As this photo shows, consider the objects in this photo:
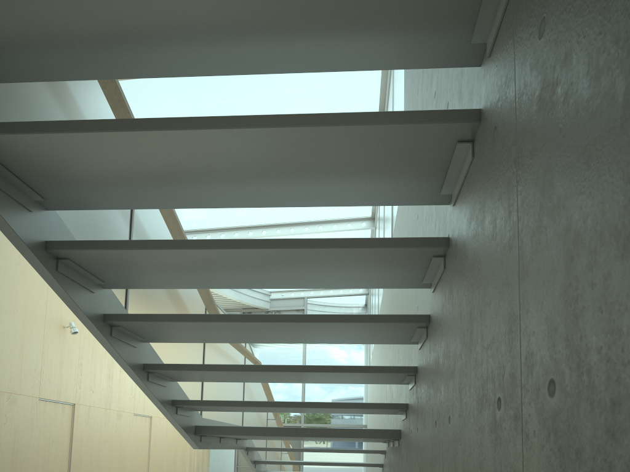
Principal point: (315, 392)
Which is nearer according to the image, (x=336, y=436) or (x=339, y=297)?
(x=336, y=436)

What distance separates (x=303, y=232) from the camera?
11.0 m

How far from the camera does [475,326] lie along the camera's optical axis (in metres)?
1.43

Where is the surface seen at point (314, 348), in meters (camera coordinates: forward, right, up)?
(15.91, -0.01, 1.35)

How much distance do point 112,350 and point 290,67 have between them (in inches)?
64.0

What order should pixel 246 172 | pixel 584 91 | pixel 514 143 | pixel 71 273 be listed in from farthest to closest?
pixel 71 273 > pixel 246 172 > pixel 514 143 > pixel 584 91

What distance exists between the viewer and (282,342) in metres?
2.82

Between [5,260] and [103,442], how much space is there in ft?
11.9

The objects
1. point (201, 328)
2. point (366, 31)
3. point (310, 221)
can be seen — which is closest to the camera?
point (366, 31)

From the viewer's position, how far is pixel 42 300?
7285mm

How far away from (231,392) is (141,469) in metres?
6.53

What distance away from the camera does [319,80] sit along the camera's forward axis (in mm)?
6595

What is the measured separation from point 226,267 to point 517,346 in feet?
4.53

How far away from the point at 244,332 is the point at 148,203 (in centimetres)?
83

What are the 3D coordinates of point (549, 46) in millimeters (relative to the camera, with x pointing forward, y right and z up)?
(903, 404, 598)

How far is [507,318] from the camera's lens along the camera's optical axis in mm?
1128

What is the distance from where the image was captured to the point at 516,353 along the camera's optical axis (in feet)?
3.49

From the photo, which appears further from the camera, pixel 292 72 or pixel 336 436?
pixel 336 436

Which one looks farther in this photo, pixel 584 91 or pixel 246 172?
pixel 246 172

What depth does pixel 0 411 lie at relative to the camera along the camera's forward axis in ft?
21.2

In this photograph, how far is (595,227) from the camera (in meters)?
0.72

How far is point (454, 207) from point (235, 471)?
571 inches

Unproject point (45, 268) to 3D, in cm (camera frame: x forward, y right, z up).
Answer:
(200, -103, 47)
